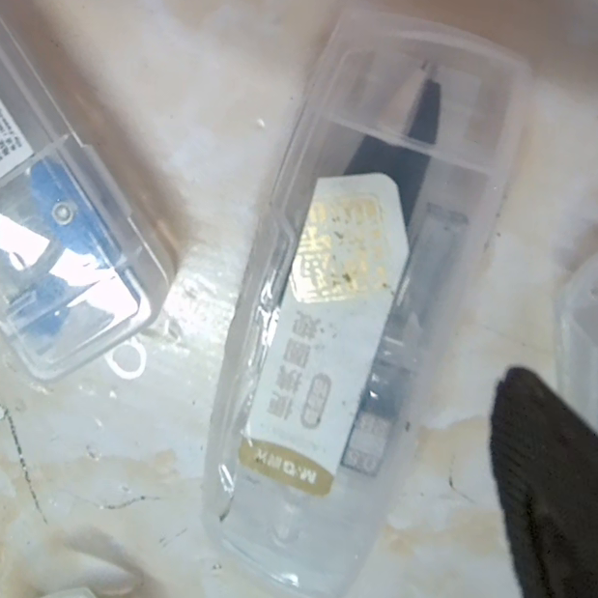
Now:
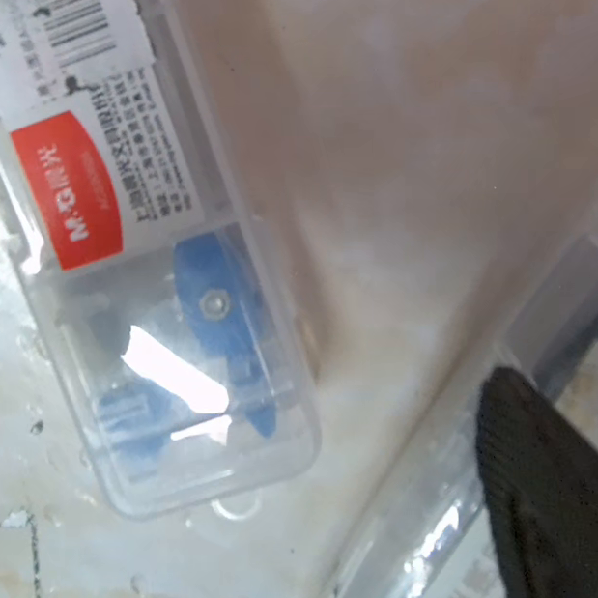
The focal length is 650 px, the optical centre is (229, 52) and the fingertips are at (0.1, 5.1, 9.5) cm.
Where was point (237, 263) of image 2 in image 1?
[66, 179]
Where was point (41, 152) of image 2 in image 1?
out of view
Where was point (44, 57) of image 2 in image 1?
out of view
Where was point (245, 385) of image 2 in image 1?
[102, 269]
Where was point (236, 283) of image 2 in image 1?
[71, 194]
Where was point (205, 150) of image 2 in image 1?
[23, 103]
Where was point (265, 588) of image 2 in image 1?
[182, 437]
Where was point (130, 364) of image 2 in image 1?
[19, 269]
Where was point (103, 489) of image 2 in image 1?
[23, 364]
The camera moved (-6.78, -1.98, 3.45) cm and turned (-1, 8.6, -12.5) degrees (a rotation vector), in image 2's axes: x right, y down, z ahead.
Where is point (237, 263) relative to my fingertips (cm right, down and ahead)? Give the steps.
In image 1: (66, 179)
Lens distortion: small
Corrected for the turn = (66, 179) rotated by (1, -8.6, 12.5) degrees = (-65, 123)
Disparity in x = -65 - 237 = -302 px
Pixels from centre = -65 - 229 = -294 px
Depth = (focal length × move right - pixels from centre × move ahead) / disparity = (650 × (-6.78) - (-294) × 3.45) / (-302) = (-4407 - (-1014.3)) / (-302) = -3392.7 / (-302) = 11.2 cm
Right of the camera ≈ 0.1 cm
Down from the camera ≈ 3.4 cm
Offset = (right, down, depth) - fingertips = (0.1, 3.4, 11.2) - (0.1, 5.1, 9.5) = (0.0, -1.7, 1.7) cm
Between the fingers? no
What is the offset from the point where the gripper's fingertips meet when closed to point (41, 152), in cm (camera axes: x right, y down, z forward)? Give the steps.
In image 1: out of view, so can't triangulate
Depth by eye ≈ 11.3 cm
Right of the camera = (x - centre x) × depth / focal length = (41 - 229) × 11.3 / 650 = -3.3 cm
Down from the camera = (y - centre y) × depth / focal length = (152 - 52) × 11.3 / 650 = 1.7 cm
Offset = (right, down, depth) - fingertips = (-3.3, 1.7, 11.3) - (0.1, 5.1, 9.5) = (-3.4, -3.4, 1.8) cm
Between the fingers? no
